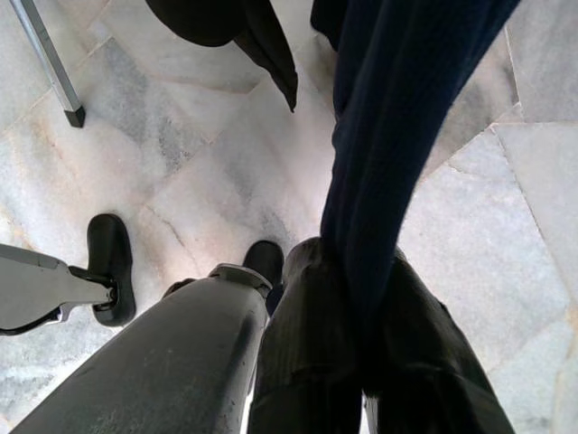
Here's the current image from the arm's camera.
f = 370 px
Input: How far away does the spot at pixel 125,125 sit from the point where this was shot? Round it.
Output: about 66 cm
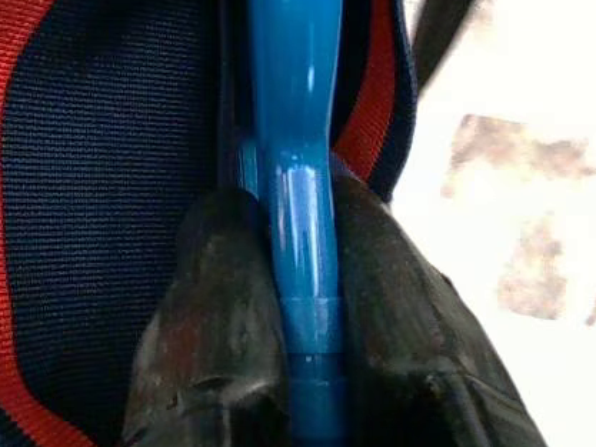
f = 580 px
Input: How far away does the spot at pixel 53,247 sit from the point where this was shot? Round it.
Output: about 9 cm
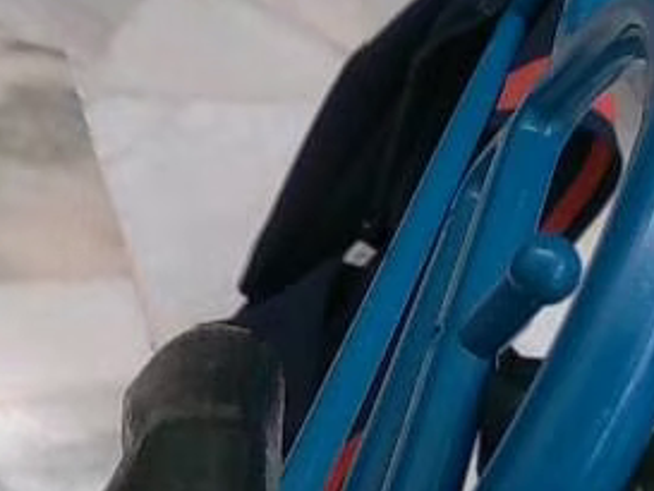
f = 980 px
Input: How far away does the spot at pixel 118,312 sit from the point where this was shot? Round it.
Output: about 96 cm
